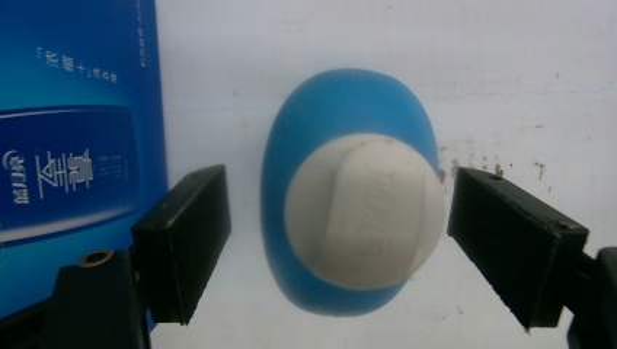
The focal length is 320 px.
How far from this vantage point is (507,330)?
10.55 inches

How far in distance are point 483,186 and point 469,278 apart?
8.26 inches

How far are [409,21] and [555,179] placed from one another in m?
0.17

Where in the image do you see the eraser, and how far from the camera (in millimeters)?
(352, 218), 55 millimeters

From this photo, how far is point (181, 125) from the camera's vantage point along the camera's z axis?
9.80 inches

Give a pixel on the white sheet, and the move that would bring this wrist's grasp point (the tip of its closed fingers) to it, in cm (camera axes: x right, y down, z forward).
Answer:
(437,66), offset (8.8, -9.0, 12.5)

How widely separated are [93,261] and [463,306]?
11.08 inches

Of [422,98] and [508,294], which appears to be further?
[422,98]

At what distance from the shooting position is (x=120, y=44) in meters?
0.19

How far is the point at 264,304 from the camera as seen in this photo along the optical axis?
269 millimetres

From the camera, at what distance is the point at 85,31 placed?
16.2 cm

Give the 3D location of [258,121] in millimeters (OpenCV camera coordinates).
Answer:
(-39, -42, 247)

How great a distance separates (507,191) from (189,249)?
8.4 cm

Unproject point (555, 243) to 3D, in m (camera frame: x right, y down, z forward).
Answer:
(0.051, 0.014, 0.065)

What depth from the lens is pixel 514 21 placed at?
23.3cm

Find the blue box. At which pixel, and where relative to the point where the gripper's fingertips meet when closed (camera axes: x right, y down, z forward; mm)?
(73, 146), offset (-124, -21, 39)

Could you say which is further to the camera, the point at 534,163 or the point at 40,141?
the point at 534,163

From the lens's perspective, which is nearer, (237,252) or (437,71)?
(437,71)

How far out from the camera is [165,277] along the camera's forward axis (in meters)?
0.07

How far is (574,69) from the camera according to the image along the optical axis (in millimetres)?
237
